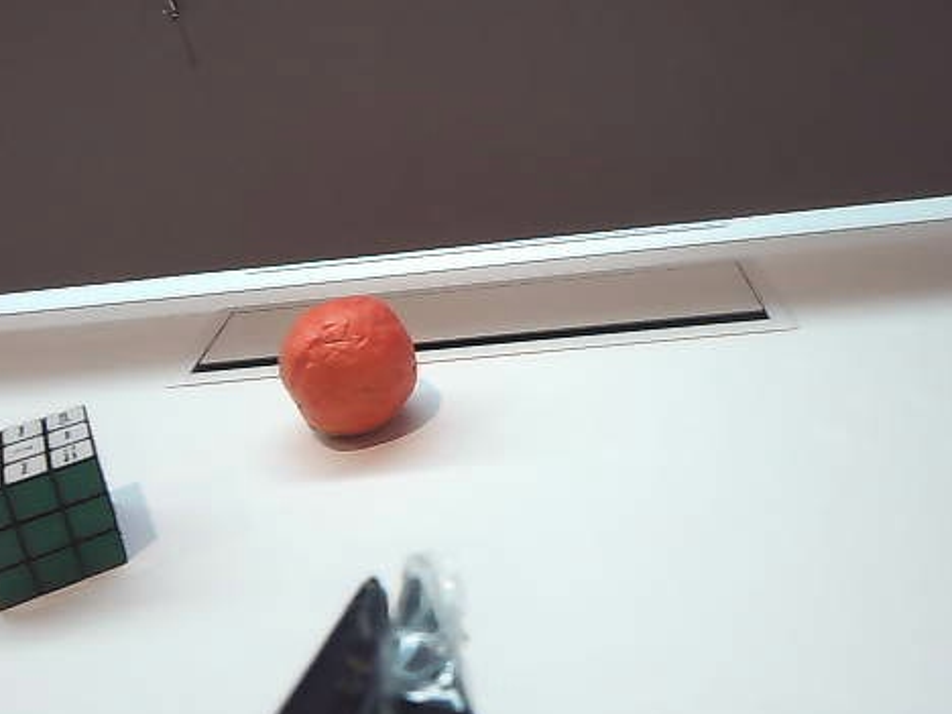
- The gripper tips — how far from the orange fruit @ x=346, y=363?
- 0.38 m from the fingertips.
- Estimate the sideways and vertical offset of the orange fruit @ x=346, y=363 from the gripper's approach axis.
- Move 0.07 m left and 0.22 m down.
